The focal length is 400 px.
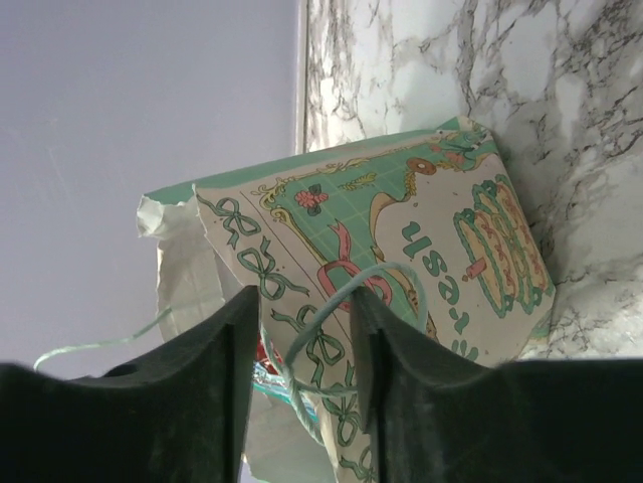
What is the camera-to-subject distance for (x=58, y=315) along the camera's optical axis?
519mm

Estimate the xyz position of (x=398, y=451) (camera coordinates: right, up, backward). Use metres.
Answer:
(0.012, -0.034, -0.064)

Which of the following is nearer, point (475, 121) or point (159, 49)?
point (475, 121)

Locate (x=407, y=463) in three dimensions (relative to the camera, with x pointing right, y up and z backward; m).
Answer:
(0.014, -0.038, -0.067)

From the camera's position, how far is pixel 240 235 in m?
0.17

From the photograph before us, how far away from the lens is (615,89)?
0.23 meters

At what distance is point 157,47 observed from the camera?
0.41 metres

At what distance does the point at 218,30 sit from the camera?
44.0 cm

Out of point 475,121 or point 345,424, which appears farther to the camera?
point 475,121

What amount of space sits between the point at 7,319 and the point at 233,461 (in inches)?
21.08

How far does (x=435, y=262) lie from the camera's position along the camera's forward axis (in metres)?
0.21

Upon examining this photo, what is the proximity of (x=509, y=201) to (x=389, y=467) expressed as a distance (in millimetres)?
238

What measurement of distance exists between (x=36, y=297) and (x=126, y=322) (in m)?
0.13

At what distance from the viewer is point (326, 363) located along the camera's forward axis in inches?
6.14

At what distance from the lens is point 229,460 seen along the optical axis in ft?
0.30

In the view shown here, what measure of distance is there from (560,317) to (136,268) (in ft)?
1.67

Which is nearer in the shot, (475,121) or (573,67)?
(573,67)

